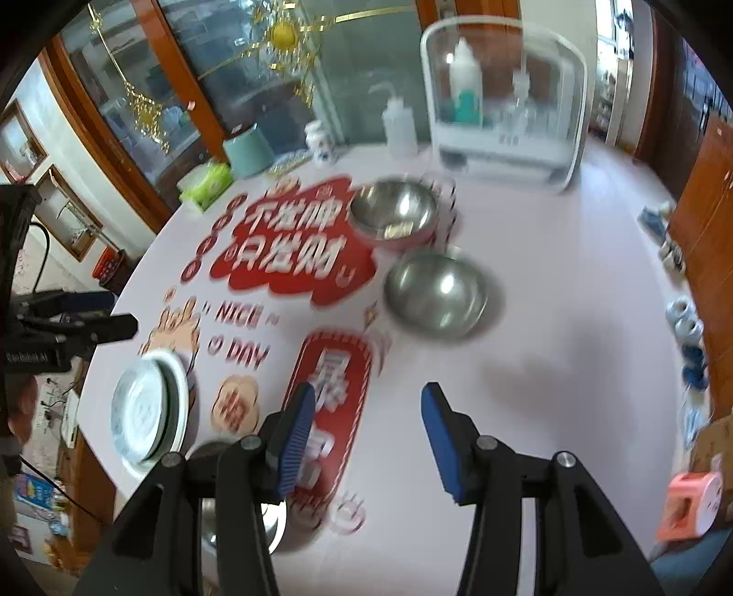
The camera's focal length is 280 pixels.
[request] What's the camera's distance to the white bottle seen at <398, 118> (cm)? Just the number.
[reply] 43.7
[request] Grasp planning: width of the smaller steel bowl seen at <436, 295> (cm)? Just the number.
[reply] 10.9
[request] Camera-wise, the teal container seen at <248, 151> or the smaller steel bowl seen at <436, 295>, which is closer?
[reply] smaller steel bowl
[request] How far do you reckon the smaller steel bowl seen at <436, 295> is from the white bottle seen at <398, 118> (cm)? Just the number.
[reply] 37.6
